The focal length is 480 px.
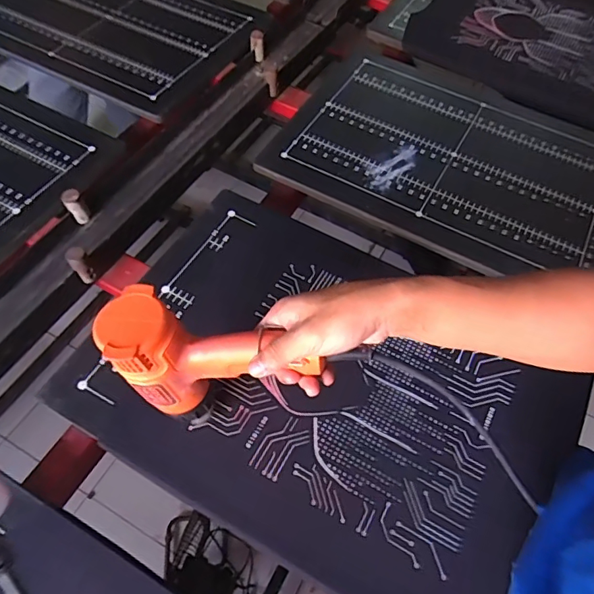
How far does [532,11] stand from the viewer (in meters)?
1.117

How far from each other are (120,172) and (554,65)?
91.7 centimetres

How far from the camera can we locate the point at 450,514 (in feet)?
1.748

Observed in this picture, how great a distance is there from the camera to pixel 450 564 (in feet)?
1.664

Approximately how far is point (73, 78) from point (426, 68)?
0.722m

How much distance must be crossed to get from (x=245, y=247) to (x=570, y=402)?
0.493 metres

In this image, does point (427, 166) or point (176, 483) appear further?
point (427, 166)

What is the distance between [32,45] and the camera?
99.3cm

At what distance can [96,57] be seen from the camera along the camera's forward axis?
0.978m

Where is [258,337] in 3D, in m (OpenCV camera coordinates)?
(-0.031, 0.034, 0.407)

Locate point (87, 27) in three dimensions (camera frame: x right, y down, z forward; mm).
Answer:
(-451, -582, 1050)

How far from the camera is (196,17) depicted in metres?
1.086

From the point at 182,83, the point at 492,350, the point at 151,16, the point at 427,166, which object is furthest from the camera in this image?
the point at 151,16

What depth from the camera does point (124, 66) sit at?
966mm

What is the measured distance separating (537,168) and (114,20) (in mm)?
935

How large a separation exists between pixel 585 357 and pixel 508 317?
0.082 metres

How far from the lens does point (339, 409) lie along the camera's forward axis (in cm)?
59.0

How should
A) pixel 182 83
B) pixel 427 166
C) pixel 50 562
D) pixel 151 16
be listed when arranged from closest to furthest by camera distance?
pixel 50 562 → pixel 427 166 → pixel 182 83 → pixel 151 16

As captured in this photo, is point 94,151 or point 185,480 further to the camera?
point 94,151

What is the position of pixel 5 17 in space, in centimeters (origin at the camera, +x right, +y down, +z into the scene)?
(-62.6, -60.4, 105.8)

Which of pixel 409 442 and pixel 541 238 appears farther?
pixel 541 238

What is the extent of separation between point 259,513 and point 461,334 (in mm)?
301

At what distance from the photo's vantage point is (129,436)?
1.865 feet
